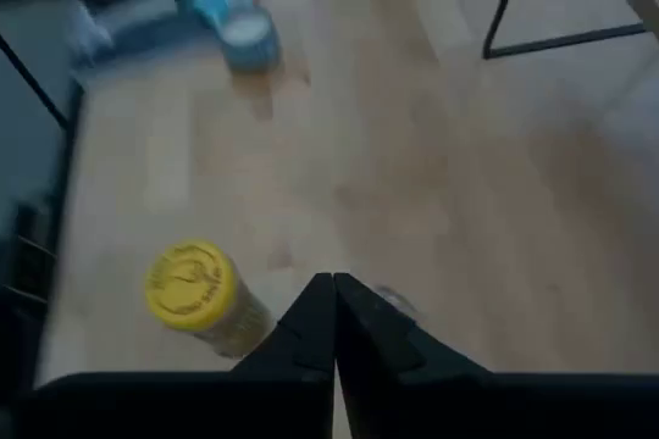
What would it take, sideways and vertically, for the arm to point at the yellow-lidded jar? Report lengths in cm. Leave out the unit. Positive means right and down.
-5.7, 5.3
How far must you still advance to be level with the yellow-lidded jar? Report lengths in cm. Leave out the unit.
7.8
